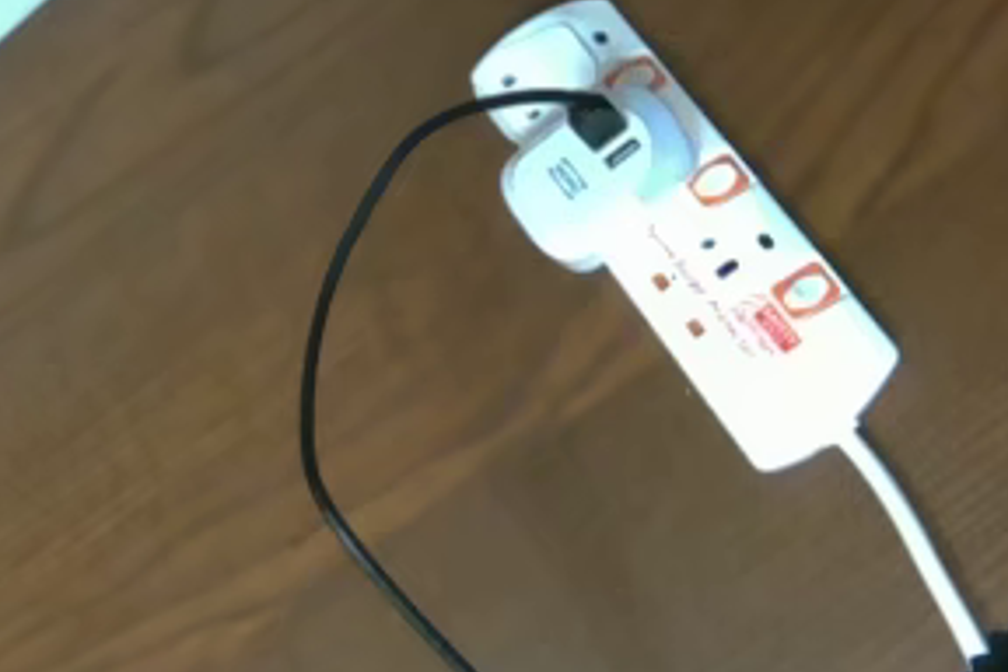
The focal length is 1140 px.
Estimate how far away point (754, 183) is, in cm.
43.1
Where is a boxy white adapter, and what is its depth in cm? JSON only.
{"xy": [638, 197], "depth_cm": 41.2}
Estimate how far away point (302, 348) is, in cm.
51.5
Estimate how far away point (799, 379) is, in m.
0.407
